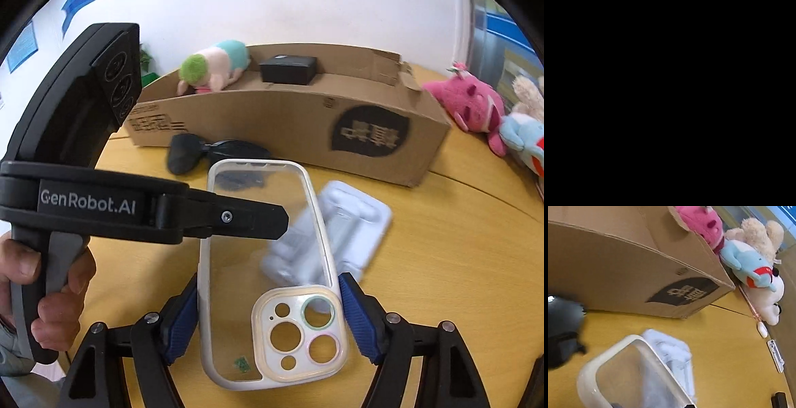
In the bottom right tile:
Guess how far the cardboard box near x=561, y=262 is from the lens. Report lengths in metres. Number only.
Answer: 0.116
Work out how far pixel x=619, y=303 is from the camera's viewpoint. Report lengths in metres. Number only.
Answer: 0.190
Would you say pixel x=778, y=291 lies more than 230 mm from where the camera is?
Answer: Yep
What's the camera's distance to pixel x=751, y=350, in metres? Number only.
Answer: 0.435
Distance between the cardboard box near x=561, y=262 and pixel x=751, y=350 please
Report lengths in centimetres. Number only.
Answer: 43.0
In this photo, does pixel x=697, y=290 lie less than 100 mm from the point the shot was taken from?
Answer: Nope
